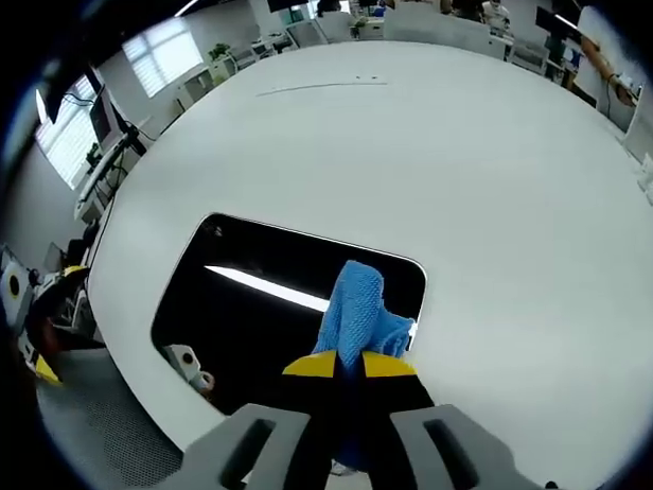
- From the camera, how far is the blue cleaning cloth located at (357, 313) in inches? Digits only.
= 4.2
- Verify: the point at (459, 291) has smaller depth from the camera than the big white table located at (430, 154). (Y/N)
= Y
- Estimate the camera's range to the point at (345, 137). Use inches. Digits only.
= 9.8
